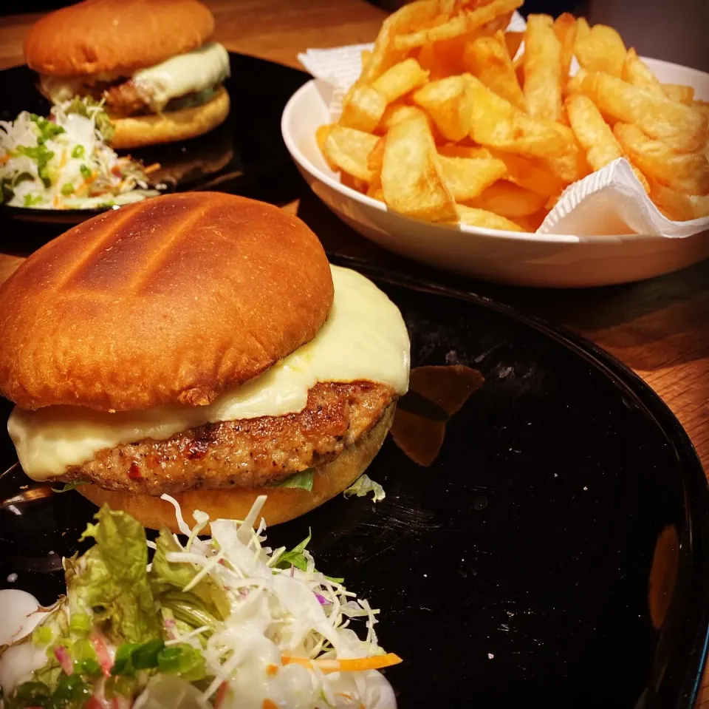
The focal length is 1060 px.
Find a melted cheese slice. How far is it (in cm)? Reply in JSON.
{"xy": [270, 393], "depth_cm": 30.5}
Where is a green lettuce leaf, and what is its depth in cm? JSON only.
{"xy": [114, 579], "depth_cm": 25.7}
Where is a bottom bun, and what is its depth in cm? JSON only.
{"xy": [247, 497], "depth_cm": 30.8}
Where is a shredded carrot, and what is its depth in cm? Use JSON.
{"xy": [346, 662], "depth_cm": 26.6}
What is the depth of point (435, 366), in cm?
37.1
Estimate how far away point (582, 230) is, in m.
0.363
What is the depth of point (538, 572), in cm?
29.9
